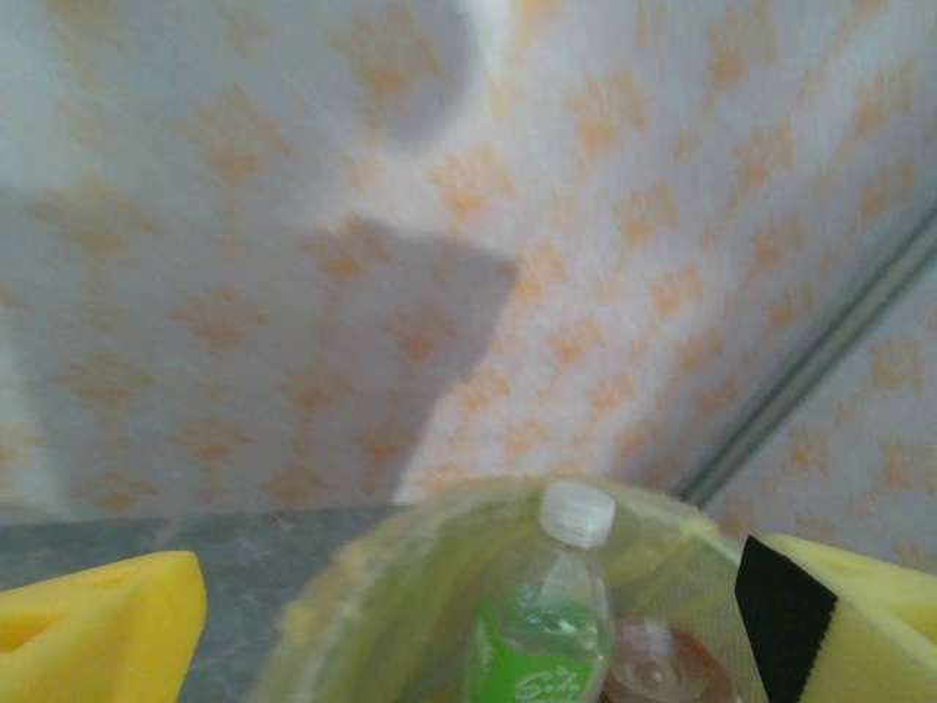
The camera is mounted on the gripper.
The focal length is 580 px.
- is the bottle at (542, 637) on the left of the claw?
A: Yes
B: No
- B
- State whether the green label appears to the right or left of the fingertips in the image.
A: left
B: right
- B
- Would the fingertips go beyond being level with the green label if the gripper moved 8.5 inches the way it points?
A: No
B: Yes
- B
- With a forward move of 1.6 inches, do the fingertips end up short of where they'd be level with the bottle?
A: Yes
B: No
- A
